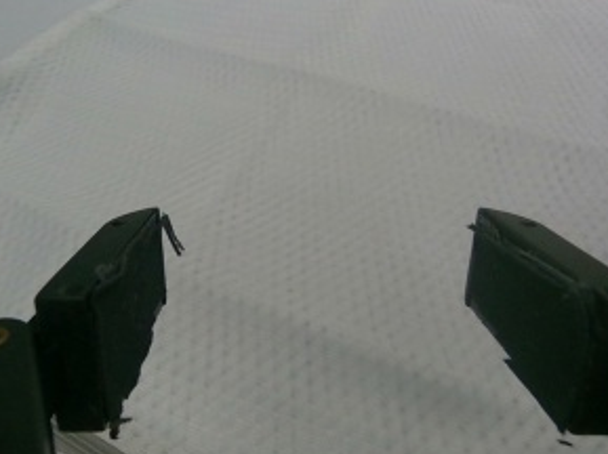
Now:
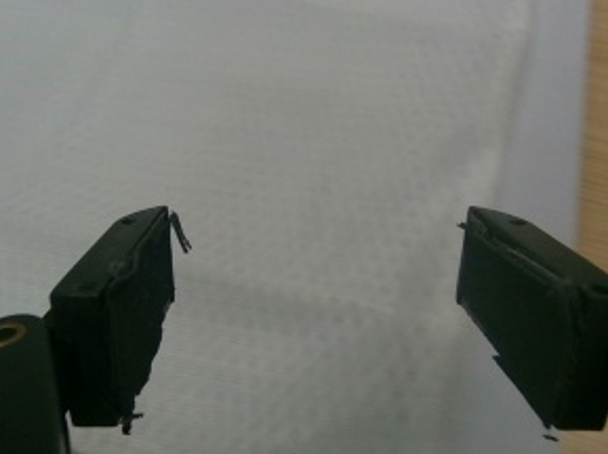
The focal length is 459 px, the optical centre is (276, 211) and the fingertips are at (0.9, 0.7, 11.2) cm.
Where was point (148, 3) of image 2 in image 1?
[299, 96]
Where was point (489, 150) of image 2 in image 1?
out of view
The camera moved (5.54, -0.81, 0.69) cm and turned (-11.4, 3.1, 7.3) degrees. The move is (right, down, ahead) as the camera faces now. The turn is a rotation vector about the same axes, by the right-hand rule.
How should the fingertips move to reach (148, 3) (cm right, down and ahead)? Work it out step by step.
In image 1: (299, 96)
Lens distortion: small
Without the rotation = (299, 96) rotated by (11.4, -3.1, -7.3) degrees = (253, -8)
Disparity in x = 253 - 148 = 105 px
Pixels from centre = 253 - 276 = -23 px
Depth = (focal length × move right - pixels from centre × move ahead) / disparity = (459 × 5.54 - (-23) × 0.69) / 105 = (2542.86 - (-15.87)) / 105 = 2558.73 / 105 = 24.4 cm
Right of the camera ≈ -6.9 cm
Down from the camera ≈ -11.2 cm
From the fingertips = (right, down, depth) - fingertips = (-6.9, -11.2, 24.4) - (0.9, 0.7, 11.2) = (-7.8, -11.9, 13.2) cm
Is that point where the fingertips would close? no
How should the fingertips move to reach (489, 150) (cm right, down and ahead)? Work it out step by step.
In image 1: out of view, so can't triangulate
Depth ≈ 19.8 cm
Right of the camera = (x - centre x) × depth / focal length = (489 - 276) × 19.8 / 459 = 9.2 cm
Down from the camera = (y - centre y) × depth / focal length = (150 - 211) × 19.8 / 459 = -2.6 cm
From the fingertips = (right, down, depth) - fingertips = (9.2, -2.6, 19.8) - (0.9, 0.7, 11.2) = (8.3, -3.3, 8.6) cm
Is that point where the fingertips would close? no
